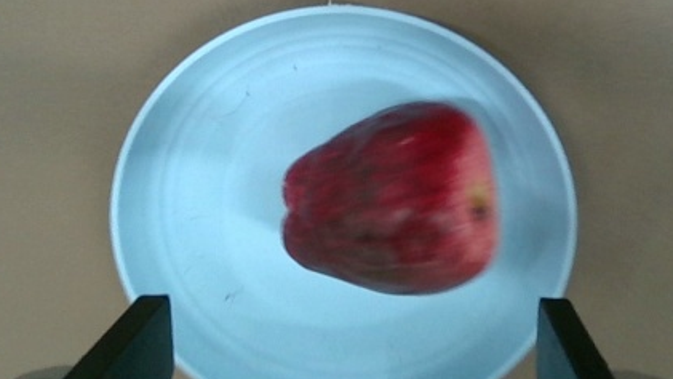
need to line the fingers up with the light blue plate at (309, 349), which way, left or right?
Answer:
Left, judging by the image.
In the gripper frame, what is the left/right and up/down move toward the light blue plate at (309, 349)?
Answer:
Shift 3.0 cm to the left and 6.9 cm down.
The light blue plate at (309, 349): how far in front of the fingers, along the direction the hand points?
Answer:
12.6 cm more.
